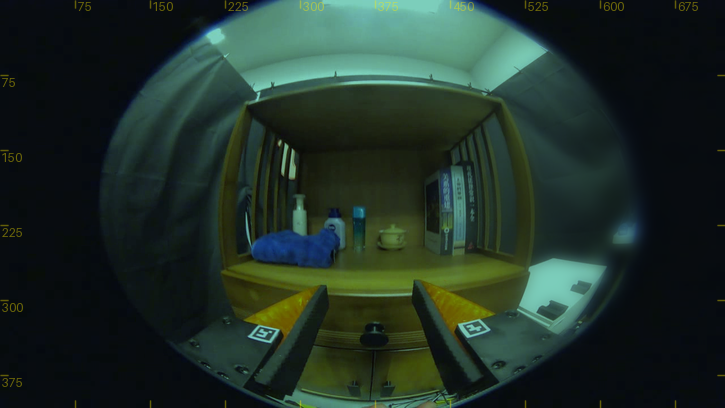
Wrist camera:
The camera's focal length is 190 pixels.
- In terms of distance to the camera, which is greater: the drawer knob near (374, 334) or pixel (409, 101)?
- pixel (409, 101)
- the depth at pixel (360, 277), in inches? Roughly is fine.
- ~12 inches
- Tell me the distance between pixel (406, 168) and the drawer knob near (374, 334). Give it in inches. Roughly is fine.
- ~23 inches
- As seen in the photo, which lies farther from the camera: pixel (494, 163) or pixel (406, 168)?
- pixel (406, 168)
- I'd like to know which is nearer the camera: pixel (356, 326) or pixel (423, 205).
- pixel (356, 326)
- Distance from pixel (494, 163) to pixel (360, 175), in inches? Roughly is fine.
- ~18 inches
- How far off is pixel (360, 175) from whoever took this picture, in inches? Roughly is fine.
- ~26 inches
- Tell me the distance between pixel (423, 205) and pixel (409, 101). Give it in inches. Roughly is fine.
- ~16 inches
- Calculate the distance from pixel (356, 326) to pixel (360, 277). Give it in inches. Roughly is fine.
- ~4 inches
